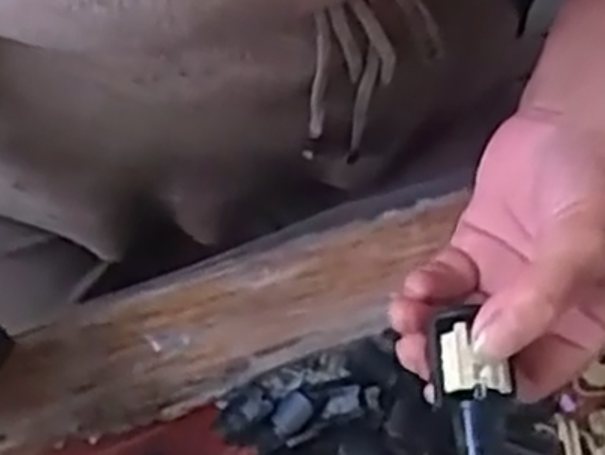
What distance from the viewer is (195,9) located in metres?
0.269

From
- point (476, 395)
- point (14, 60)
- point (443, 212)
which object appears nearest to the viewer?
point (476, 395)

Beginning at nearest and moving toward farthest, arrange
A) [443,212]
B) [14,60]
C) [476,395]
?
[476,395], [14,60], [443,212]

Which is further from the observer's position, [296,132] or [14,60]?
[296,132]

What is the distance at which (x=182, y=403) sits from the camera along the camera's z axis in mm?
373

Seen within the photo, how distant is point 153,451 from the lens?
37.6 cm

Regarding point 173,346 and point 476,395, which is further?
point 173,346

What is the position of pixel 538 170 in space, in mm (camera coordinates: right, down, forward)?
(81, -20, 343)

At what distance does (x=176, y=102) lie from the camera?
0.374 meters

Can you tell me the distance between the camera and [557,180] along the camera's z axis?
330mm

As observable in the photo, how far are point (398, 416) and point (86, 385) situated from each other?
0.119 meters

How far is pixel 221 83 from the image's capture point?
1.203 feet

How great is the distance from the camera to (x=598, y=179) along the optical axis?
0.322 m

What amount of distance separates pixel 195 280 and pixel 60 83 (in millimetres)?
90

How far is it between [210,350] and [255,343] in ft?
0.057

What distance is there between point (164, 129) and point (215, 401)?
0.361 ft

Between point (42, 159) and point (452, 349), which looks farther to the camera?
point (42, 159)

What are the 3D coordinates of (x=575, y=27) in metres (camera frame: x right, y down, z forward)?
(0.099, -0.072, 0.363)

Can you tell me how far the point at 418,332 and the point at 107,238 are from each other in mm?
192

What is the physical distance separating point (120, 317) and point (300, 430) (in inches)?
3.21

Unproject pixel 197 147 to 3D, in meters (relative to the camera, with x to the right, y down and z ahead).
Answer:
(-0.044, -0.033, 0.411)

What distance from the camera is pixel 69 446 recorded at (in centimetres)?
37.4

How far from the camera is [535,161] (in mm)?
346
